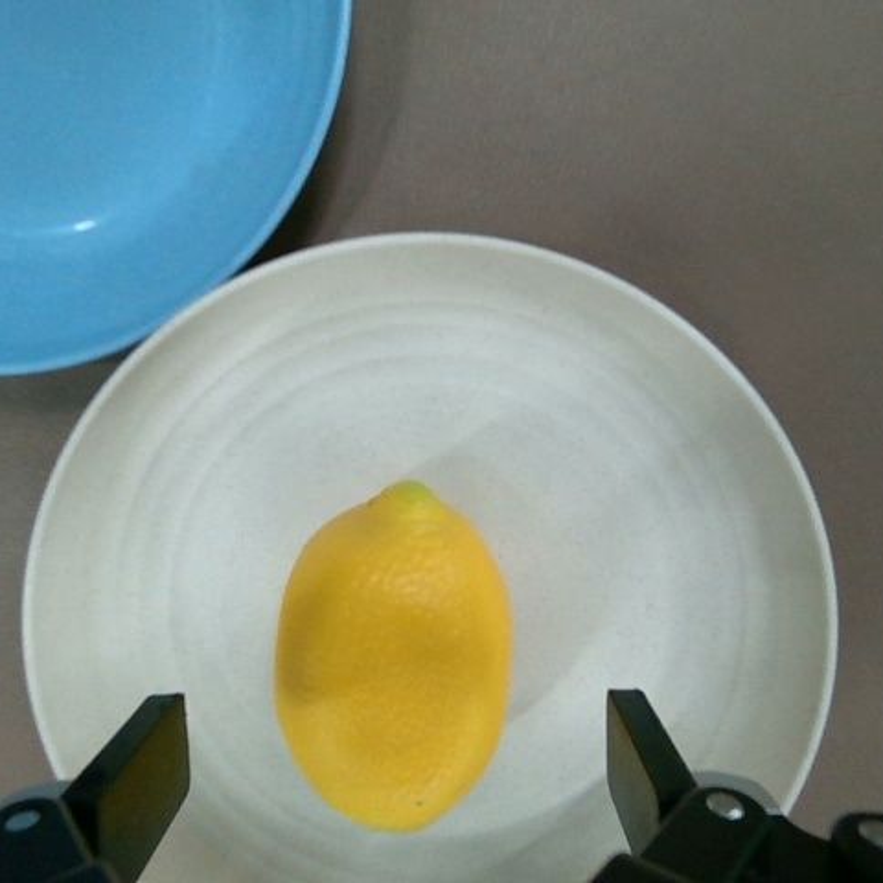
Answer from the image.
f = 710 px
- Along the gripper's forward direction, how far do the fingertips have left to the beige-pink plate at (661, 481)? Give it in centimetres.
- Approx. 4.5 centimetres
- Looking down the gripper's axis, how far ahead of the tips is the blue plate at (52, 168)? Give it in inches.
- Approx. 2.1 inches
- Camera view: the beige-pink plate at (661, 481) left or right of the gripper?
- Right
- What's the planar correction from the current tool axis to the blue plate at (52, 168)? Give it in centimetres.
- 9.9 centimetres left, 13.3 centimetres up
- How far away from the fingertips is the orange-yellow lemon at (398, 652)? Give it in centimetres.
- Approx. 1.2 centimetres
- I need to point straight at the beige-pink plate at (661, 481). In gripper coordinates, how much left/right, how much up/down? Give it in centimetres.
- 7.4 centimetres right, 4.4 centimetres up
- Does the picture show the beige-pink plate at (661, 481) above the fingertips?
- Yes
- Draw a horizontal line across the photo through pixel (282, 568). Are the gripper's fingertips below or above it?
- Below
